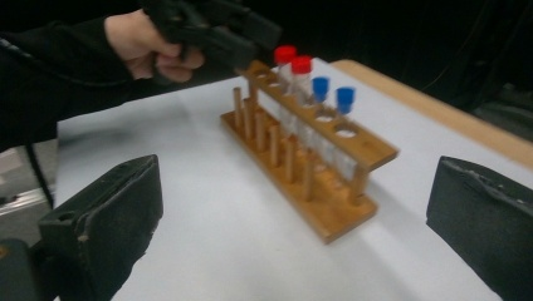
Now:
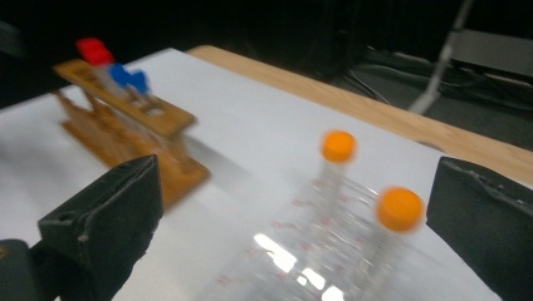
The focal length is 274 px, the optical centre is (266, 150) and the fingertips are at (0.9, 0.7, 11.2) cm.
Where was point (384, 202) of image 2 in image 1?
out of view
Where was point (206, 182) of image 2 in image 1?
[372, 219]
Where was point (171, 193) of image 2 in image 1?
[337, 223]
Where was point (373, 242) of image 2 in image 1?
out of view
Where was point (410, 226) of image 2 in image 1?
out of view
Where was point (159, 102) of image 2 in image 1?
[354, 123]
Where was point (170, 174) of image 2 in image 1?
[335, 200]
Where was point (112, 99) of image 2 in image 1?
[297, 109]
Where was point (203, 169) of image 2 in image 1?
[371, 205]
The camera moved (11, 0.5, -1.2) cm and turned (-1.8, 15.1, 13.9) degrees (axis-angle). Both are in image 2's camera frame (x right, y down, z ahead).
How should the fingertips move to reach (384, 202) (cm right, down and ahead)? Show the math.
In image 1: out of view, so can't triangulate
Estimated depth ~ 13.4 cm
Right of the camera = (x - centre x) * depth / focal length = (384 - 266) * 13.4 / 274 = 5.8 cm
Down from the camera = (y - centre y) * depth / focal length = (202 - 150) * 13.4 / 274 = 2.5 cm
From the fingertips = (right, down, depth) - fingertips = (5.8, 2.5, 13.4) - (0.9, 0.7, 11.2) = (4.9, 1.8, 2.2) cm
Between the fingers? no
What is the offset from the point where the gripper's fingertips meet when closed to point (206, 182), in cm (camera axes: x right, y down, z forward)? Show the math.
In image 1: (372, 219)
Lens distortion: small
With the camera's turn undone = (372, 219) rotated by (1.8, -15.1, -13.9) degrees = (306, 189)
Disparity in x = 306 - 206 = 100 px
Pixels from centre = 306 - 266 = 40 px
Depth = (focal length * move right - pixels from centre * move ahead) / disparity = (274 * 11 - 40 * (-1.2)) / 100 = (3014 - (-48)) / 100 = 3062 / 100 = 30.6 cm
Right of the camera = (x - centre x) * depth / focal length = (206 - 266) * 30.6 / 274 = -6.7 cm
Down from the camera = (y - centre y) * depth / focal length = (182 - 150) * 30.6 / 274 = 3.6 cm
From the fingertips = (right, down, depth) - fingertips = (-6.7, 3.6, 30.6) - (0.9, 0.7, 11.2) = (-7.6, 2.9, 19.4) cm
Between the fingers? no
